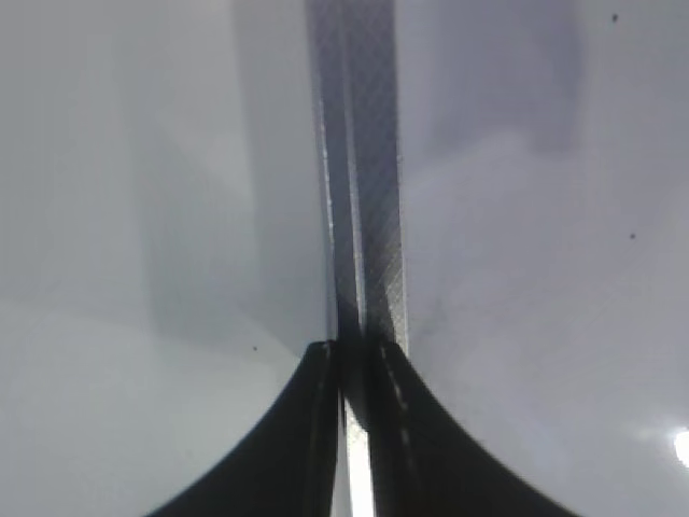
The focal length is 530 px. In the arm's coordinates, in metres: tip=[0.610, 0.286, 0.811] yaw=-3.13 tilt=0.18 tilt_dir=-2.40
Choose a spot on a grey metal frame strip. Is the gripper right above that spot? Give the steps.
Grey metal frame strip: pixel (360, 162)
Where the gripper would land: (355, 392)
Error right in the image ≈ 0.002 m
Error up in the image ≈ 0.052 m
Image right, in the arm's axes = (cos(yaw), sin(yaw)) = (cos(-3.13), sin(-3.13)) = (-1.000, -0.012)
Image up, in the arm's axes = (-sin(yaw), cos(yaw)) = (0.012, -1.000)
Move = error right * image right + error up * image up = 0.002 * (-1.000, -0.012) + 0.052 * (0.012, -1.000) = (-0.001, -0.052) m
Target = tip + move = (0.610, 0.286) + (-0.001, -0.052) = (0.609, 0.234) m
Length of the move = sqrt((-0.001)^2 + (-0.052)^2) = 0.052 m
Lined up (within 0.02 m)? 0.052 >= 0.02, so no
